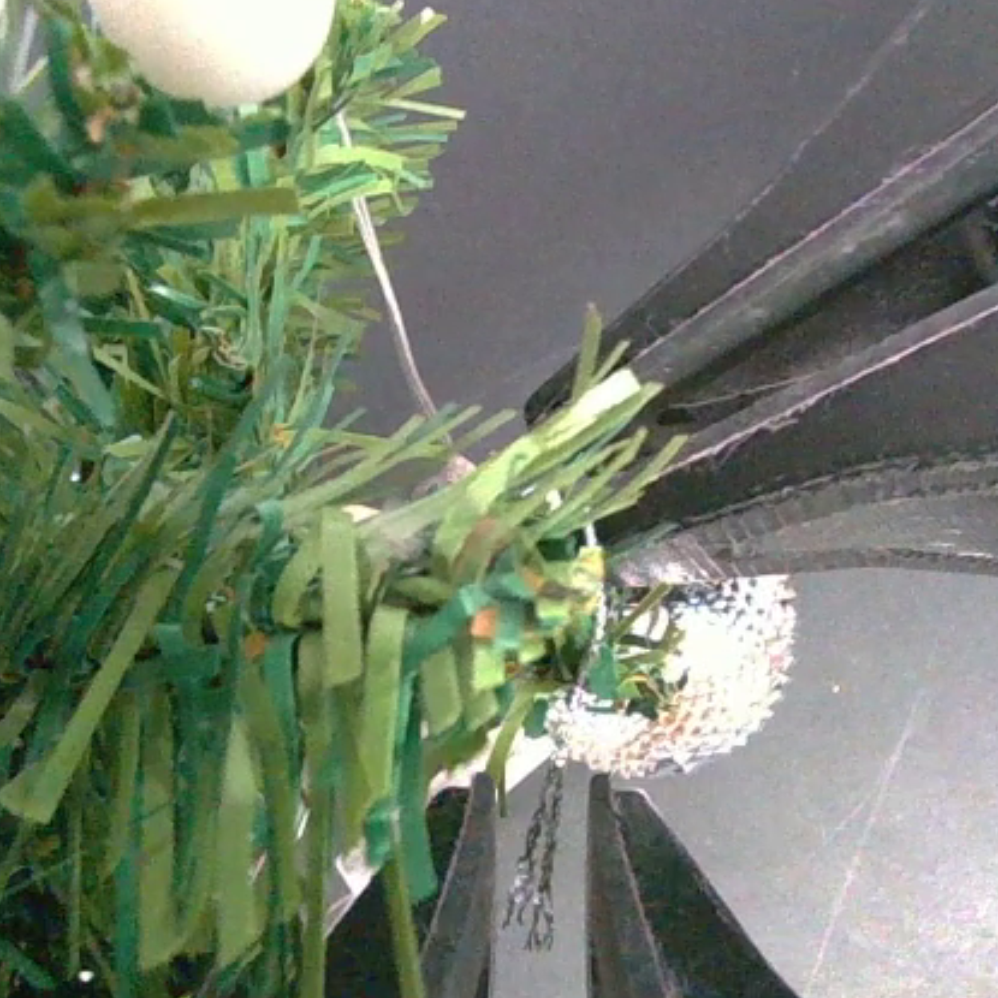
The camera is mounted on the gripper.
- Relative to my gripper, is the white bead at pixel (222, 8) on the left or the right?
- Left.
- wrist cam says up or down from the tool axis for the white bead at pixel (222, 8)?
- Up.
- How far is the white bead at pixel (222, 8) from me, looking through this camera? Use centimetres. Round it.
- About 6 cm.
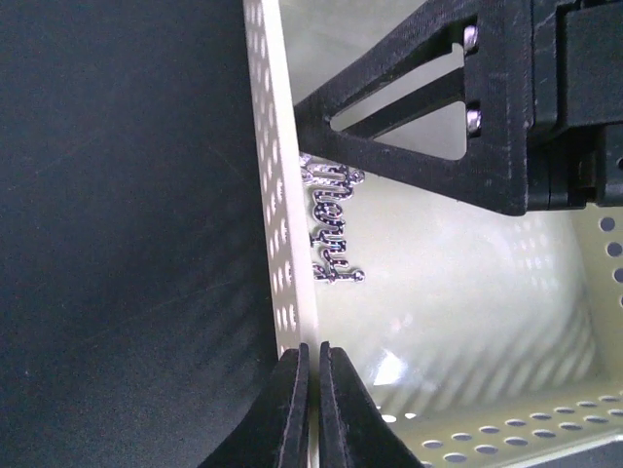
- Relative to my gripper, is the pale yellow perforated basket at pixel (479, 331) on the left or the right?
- Right.
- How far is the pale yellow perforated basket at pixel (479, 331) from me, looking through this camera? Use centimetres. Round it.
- About 20 cm.
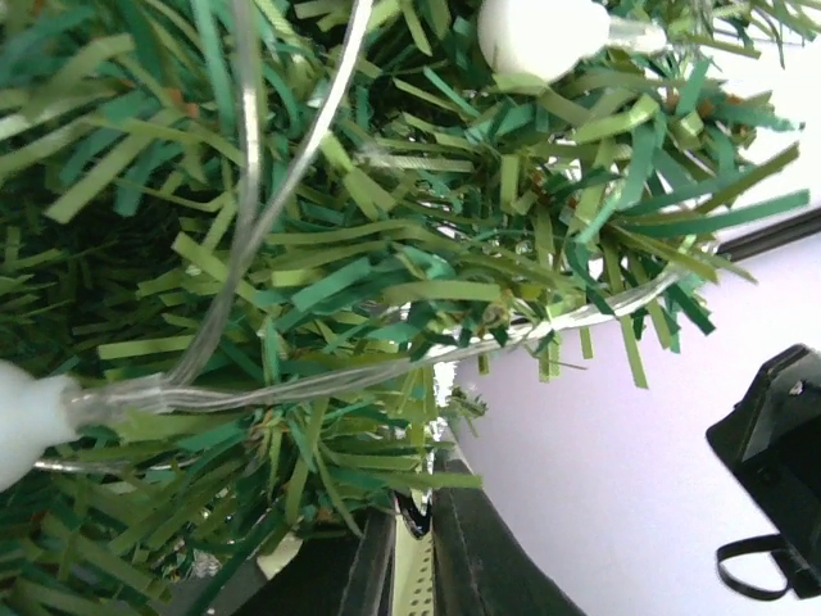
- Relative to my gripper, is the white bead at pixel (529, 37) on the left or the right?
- Right.
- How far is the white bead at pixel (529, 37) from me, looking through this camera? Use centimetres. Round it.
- About 7 cm.
